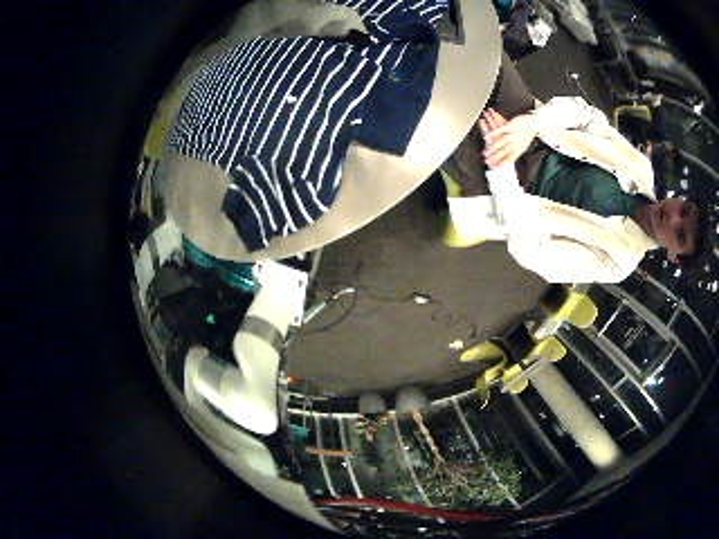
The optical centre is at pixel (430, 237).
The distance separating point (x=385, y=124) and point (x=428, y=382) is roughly 11 ft.
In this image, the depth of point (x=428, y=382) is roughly 7 ft.
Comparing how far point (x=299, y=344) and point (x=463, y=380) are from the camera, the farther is point (x=463, y=380).
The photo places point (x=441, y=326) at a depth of 5 ft.
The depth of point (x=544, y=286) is 7 ft.
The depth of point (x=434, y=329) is 5 ft.
